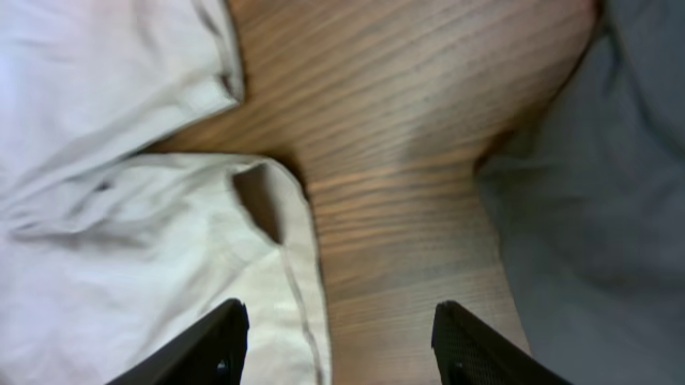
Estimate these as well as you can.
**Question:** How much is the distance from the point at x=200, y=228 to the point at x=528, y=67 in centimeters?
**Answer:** about 24.9 cm

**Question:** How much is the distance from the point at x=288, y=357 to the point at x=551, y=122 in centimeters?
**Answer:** about 25.6 cm

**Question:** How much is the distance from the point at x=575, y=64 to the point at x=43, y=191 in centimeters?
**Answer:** about 43.5 cm

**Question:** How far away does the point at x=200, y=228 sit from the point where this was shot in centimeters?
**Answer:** about 27.8 cm

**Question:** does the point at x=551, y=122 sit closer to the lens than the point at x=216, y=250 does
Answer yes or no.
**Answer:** yes

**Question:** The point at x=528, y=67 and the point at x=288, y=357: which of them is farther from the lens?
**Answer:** the point at x=288, y=357

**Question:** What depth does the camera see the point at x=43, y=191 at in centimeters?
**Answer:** about 32.9 cm

